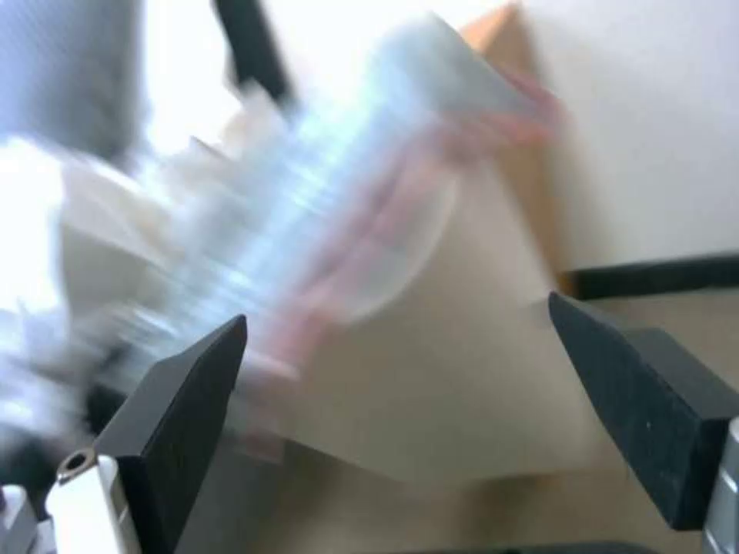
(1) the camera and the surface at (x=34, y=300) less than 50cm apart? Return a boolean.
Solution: True
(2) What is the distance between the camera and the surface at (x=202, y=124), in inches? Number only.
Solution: 25.7
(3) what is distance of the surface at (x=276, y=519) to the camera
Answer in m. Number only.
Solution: 0.715
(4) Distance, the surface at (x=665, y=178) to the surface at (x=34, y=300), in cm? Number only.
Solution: 84.3
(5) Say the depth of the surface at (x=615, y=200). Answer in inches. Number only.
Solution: 25.1
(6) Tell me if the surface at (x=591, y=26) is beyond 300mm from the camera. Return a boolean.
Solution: True
